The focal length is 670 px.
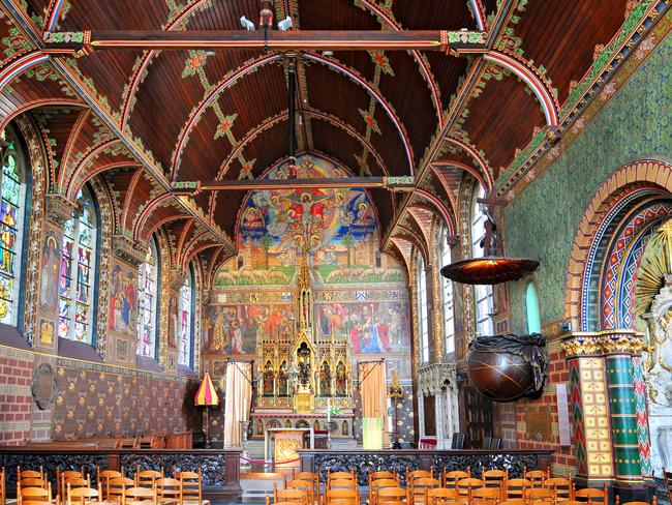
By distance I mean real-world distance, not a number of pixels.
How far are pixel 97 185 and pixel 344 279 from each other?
437 inches

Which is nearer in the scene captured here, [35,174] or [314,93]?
[35,174]

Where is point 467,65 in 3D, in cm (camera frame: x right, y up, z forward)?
(255, 361, 1295)

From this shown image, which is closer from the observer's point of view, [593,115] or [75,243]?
[593,115]

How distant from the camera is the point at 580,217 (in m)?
10.8

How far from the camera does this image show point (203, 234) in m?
23.3

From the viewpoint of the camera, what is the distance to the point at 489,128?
13727 mm

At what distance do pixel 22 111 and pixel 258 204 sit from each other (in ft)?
47.9

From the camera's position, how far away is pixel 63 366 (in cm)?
1518

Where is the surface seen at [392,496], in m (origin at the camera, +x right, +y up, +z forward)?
(0.67, -2.88, 7.90)

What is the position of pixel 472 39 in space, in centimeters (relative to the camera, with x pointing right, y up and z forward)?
(232, 360, 1133)

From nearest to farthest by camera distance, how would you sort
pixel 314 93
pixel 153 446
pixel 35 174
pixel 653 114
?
pixel 653 114
pixel 35 174
pixel 153 446
pixel 314 93

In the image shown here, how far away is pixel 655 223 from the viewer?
10250 mm

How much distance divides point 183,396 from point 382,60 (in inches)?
542

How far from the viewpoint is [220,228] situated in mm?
24453

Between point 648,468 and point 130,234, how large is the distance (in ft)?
45.8

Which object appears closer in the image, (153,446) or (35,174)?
(35,174)

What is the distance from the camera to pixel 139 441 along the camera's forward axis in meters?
17.3

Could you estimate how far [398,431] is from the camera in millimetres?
24656

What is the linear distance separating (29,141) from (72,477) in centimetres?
781

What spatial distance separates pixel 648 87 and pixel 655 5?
0.98m

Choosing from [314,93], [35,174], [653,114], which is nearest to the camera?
[653,114]

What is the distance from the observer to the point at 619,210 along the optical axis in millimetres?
10062
